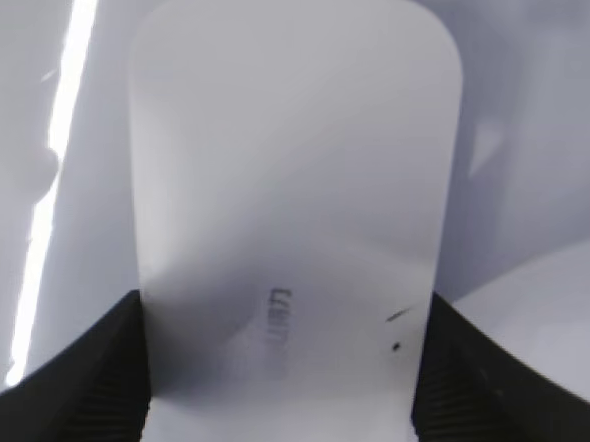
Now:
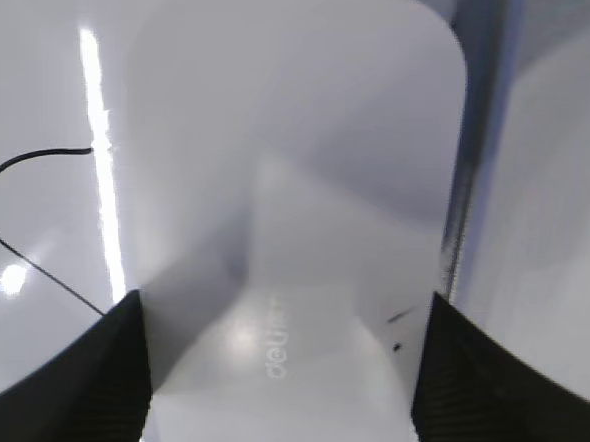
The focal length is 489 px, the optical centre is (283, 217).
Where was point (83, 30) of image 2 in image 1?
out of view
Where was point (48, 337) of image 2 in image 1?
out of view
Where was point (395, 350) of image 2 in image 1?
moved
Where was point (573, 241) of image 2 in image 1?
out of view
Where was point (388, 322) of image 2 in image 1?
moved
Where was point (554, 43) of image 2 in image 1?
out of view
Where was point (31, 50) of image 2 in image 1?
out of view
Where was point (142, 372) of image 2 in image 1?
on the gripper
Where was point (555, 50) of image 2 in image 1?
out of view
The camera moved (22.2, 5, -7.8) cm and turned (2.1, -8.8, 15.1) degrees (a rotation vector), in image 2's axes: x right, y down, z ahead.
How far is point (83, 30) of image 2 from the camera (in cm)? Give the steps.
Match in image 1: out of view, so can't triangulate
Depth: about 14.7 cm
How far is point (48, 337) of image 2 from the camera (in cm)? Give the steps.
Match in image 1: out of view, so can't triangulate
Depth: about 21.0 cm
